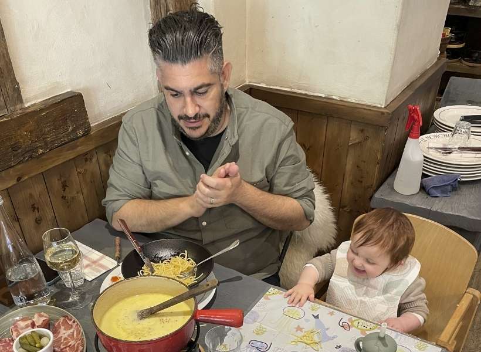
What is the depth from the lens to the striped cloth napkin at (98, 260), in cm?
135.3
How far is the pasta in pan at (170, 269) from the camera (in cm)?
126.0
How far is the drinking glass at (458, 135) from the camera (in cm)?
216.6
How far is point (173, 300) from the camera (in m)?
0.928
